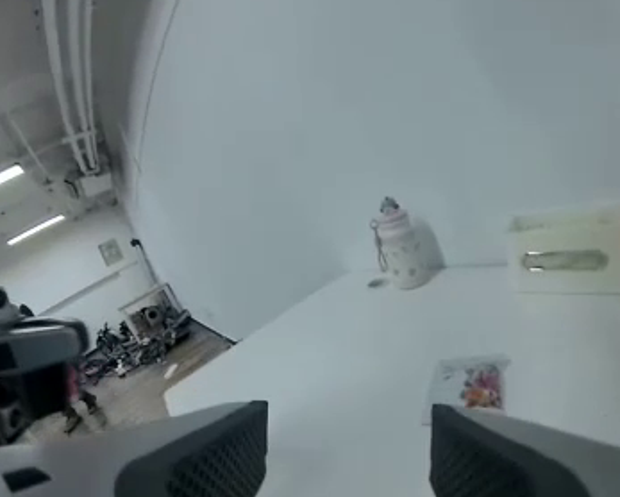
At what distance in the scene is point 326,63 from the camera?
24.10 inches

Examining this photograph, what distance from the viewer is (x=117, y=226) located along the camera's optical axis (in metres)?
5.32

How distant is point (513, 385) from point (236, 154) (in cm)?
115.4

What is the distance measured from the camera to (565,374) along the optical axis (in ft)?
0.62

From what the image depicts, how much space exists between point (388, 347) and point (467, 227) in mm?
309

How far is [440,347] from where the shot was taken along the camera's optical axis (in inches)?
13.35

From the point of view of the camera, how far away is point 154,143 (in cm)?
191.1

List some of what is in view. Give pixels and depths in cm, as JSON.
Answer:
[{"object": "wrapper", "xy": [479, 385], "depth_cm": 24.0}]

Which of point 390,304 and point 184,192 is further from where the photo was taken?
point 184,192

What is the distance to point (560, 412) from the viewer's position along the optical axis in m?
0.16

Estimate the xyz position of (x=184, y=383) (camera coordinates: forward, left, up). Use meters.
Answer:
(0.550, 0.293, -0.300)

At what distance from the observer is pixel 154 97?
1.61 m

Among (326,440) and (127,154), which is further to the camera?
(127,154)

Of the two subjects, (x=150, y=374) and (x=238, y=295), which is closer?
(x=238, y=295)

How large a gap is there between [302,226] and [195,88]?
2.861ft

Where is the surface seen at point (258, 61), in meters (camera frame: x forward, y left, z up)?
(0.789, 0.175, 0.599)

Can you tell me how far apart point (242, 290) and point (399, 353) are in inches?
56.37

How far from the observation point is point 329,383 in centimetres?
37.1
